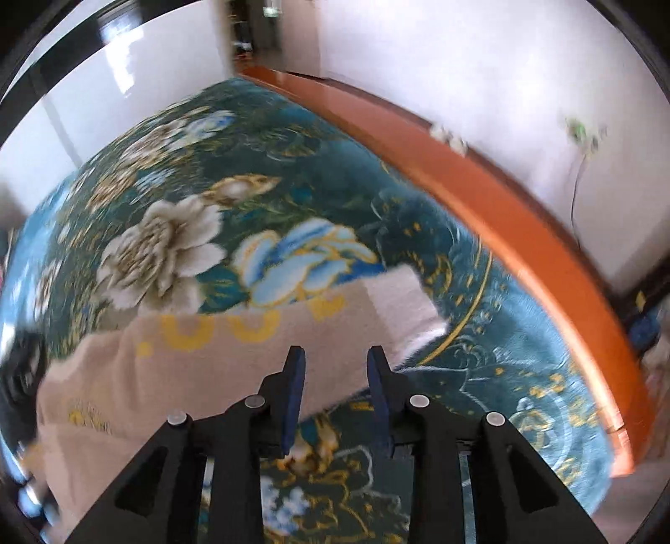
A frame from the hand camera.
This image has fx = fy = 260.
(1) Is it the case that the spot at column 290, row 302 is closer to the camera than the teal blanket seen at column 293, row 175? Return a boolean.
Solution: true
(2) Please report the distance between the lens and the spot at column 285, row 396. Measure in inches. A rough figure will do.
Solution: 3 in
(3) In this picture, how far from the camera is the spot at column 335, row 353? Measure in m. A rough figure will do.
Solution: 0.25 m
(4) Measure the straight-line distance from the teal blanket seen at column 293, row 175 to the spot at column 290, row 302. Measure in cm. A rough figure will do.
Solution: 23 cm
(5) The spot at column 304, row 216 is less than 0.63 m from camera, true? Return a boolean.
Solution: true
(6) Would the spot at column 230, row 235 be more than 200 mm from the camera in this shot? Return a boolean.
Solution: true
